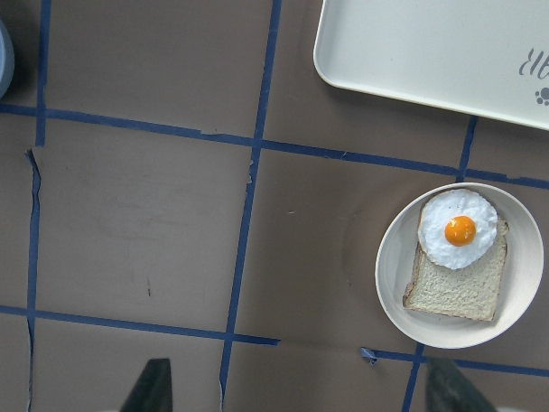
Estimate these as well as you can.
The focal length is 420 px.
Taking min over x of the image's centre point and the egg located at (x=457, y=226), which would be picked, the centre or the object?
The centre
Which side of the image, right or left, is farther from the egg located at (x=457, y=226)?
Left
